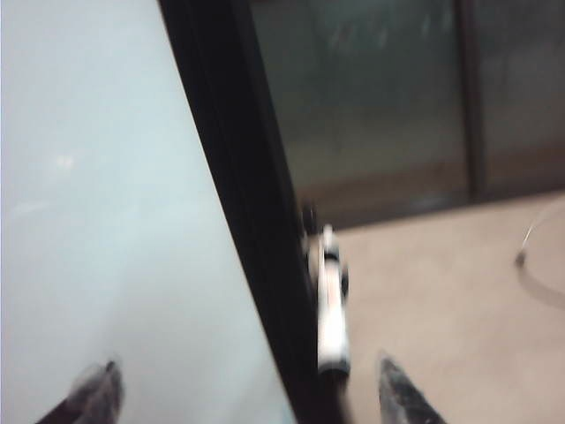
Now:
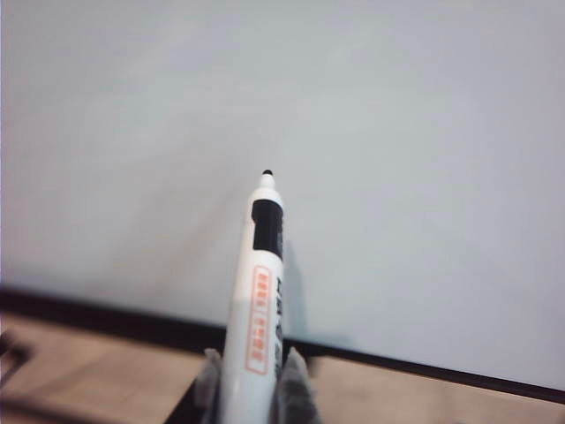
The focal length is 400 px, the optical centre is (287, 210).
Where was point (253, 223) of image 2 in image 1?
moved
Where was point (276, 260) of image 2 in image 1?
moved
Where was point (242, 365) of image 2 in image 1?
moved
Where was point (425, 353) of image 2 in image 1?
out of view
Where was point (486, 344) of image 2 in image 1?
out of view
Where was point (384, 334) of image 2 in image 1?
out of view
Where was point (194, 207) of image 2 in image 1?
out of view
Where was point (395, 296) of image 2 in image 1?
out of view
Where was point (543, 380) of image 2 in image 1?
out of view
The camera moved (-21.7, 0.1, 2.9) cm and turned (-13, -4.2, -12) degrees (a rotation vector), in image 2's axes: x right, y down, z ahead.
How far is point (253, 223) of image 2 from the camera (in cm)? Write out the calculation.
Same point in image 1: it moved, so can't triangulate
Depth by eye ≈ 13.7 cm
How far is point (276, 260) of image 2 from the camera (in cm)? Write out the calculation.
Same point in image 1: it moved, so can't triangulate
Depth by eye ≈ 12.6 cm
